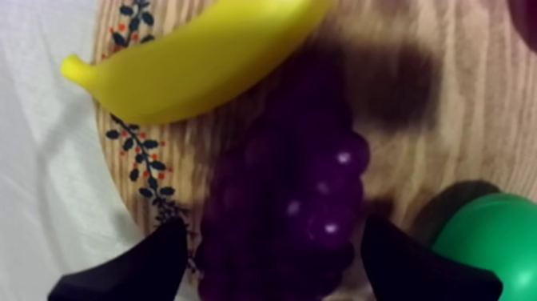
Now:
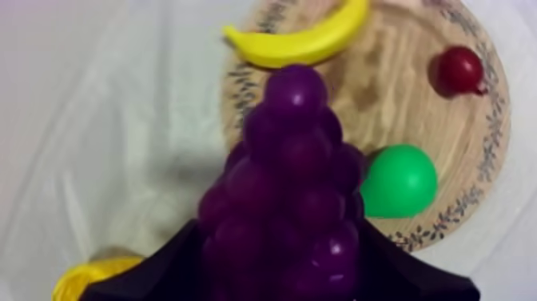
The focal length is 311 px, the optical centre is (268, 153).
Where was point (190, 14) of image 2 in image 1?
[27, 51]
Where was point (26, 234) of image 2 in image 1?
out of view
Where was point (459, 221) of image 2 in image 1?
out of view
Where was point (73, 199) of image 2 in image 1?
out of view
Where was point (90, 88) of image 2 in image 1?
out of view
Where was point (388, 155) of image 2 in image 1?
[479, 243]
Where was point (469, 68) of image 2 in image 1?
out of view
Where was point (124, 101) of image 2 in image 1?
[23, 210]
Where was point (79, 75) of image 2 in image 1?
out of view
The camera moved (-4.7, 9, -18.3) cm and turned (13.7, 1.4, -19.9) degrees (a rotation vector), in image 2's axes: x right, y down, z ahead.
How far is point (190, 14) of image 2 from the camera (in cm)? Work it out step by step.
Same point in image 1: (27, 51)
Lens distortion: too large to triangulate
Depth by eye ≈ 35.8 cm
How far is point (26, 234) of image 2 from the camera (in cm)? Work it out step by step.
Same point in image 1: out of view, so can't triangulate
Depth by eye ≈ 42.1 cm
